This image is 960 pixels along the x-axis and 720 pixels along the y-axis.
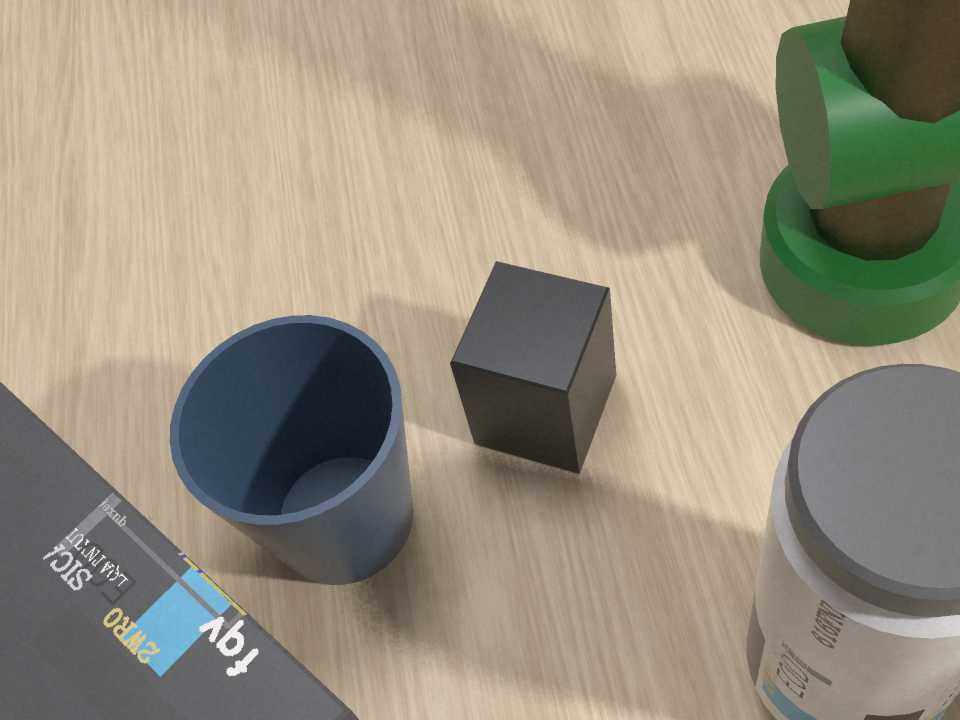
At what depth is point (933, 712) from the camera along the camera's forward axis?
33.9cm

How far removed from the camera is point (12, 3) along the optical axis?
2.054 feet

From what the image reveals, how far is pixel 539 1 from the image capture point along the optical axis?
57.3 centimetres

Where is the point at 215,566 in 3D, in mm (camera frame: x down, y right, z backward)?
(76, -98, -441)

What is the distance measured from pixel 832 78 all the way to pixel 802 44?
18 mm

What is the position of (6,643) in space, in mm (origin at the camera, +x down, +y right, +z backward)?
(50, -83, -210)

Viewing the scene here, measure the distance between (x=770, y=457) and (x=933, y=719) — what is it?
4.41 inches

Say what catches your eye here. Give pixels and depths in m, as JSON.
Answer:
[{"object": "cup", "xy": [300, 445], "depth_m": 0.441}]

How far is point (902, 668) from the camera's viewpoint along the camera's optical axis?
293 millimetres

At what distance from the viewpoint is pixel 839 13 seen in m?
0.543

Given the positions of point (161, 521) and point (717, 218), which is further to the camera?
point (717, 218)

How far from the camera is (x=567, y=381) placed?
0.391 m

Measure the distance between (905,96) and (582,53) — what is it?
0.221 metres

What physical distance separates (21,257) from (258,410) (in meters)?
0.184

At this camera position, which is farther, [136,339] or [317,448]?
[136,339]

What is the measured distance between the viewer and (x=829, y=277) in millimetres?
429

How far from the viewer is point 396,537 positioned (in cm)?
42.0
